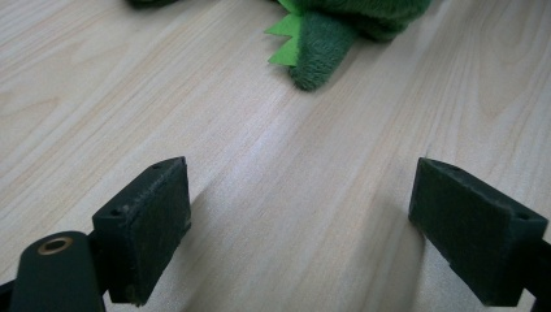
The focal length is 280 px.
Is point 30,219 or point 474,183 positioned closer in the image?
point 474,183

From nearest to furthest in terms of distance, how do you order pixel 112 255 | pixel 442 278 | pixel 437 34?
pixel 112 255 → pixel 442 278 → pixel 437 34

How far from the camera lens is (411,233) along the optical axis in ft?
0.330

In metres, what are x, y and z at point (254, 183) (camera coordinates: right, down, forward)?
(-0.008, 0.011, 0.109)

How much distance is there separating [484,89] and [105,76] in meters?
0.180

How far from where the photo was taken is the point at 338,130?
0.395ft

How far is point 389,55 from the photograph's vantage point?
0.142m

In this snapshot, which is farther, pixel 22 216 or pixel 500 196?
pixel 22 216

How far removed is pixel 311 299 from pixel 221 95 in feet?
0.299

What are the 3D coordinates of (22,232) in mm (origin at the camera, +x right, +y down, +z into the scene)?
(-90, 27, 100)

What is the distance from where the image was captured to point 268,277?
0.308 ft

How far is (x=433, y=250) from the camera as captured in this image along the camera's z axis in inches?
3.85

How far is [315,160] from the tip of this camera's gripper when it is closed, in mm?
9

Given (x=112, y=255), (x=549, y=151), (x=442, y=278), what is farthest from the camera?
(x=549, y=151)

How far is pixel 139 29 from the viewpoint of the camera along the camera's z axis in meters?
0.150

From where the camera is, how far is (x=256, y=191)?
10.8 cm

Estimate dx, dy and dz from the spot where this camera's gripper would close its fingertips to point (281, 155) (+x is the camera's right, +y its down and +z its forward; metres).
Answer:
(-0.007, -0.008, 0.001)

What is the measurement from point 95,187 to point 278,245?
7.4cm

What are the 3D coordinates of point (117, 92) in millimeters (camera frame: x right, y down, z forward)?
(-73, -29, 130)

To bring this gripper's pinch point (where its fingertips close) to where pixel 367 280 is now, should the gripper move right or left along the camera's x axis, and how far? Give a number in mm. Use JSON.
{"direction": "right", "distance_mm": 21}

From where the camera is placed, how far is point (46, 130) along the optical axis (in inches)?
4.73

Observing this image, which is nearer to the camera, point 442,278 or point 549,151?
point 442,278

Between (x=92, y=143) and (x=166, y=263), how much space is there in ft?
0.241

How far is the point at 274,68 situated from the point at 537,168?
0.388 ft

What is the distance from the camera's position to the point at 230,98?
5.06 inches

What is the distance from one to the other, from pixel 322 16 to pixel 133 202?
116mm

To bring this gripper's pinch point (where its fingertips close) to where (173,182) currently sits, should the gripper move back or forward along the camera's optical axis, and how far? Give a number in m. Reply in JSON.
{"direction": "back", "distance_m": 0.035}
